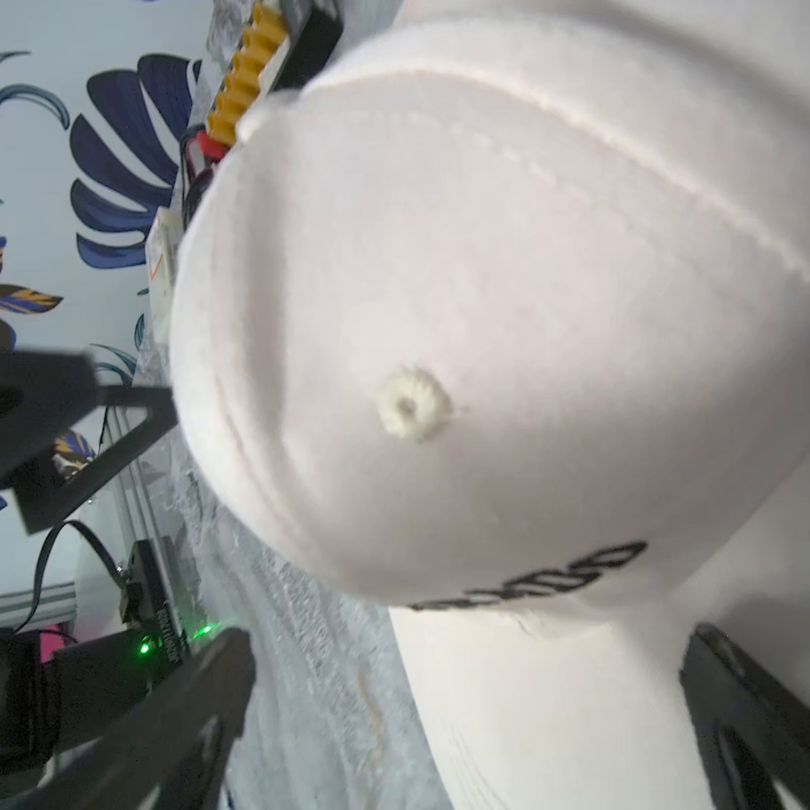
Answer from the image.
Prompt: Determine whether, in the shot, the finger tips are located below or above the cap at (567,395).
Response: Below

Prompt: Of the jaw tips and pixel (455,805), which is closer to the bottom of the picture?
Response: Pixel (455,805)

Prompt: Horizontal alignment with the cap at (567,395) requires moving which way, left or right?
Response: Right

